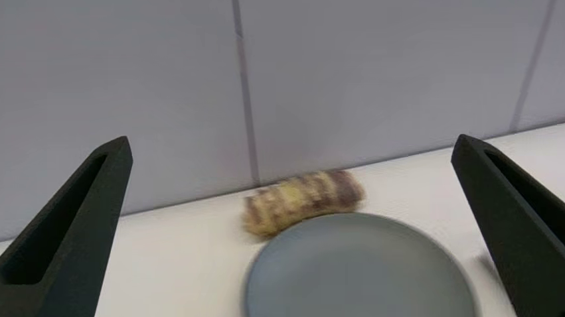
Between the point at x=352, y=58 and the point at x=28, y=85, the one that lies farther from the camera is the point at x=352, y=58.
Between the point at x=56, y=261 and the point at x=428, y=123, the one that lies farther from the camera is the point at x=428, y=123.
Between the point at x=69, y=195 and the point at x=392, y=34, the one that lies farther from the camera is the point at x=392, y=34.
